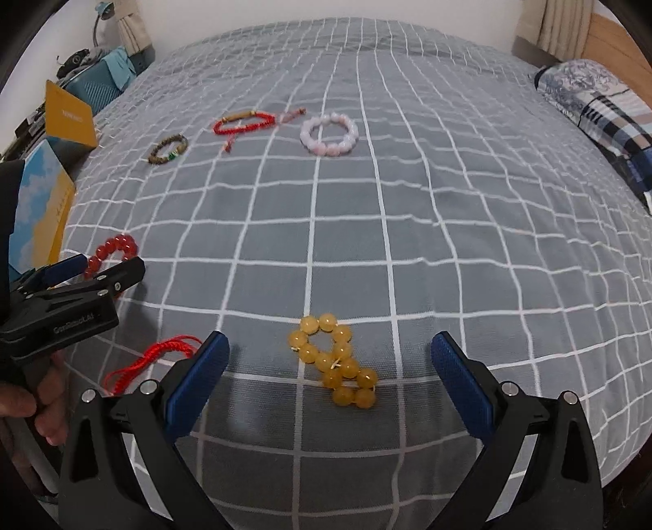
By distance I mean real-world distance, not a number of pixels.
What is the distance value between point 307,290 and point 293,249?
3.1 cm

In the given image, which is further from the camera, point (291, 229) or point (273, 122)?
point (273, 122)

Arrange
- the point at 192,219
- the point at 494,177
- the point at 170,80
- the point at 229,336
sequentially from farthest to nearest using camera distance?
the point at 170,80, the point at 494,177, the point at 192,219, the point at 229,336

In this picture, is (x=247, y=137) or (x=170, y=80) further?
(x=170, y=80)

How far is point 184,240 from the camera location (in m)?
0.169

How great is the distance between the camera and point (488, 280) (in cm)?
14.7

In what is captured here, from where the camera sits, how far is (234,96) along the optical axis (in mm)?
338

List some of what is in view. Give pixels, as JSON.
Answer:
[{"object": "amber bracelet", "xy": [334, 361]}]

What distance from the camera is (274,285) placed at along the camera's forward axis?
14.9 centimetres

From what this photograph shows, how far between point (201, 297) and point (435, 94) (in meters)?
0.457

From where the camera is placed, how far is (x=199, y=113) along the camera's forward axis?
295mm

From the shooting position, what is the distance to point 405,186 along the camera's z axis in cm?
19.0

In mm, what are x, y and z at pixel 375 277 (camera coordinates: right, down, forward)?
(26, 7, 151)

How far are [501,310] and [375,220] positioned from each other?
0.107 metres

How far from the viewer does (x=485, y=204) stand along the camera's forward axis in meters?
0.183

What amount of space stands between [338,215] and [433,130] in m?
0.176

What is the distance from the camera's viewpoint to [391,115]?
10.14 inches

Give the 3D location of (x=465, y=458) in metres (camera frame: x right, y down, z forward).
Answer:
(0.069, 0.101, 0.089)
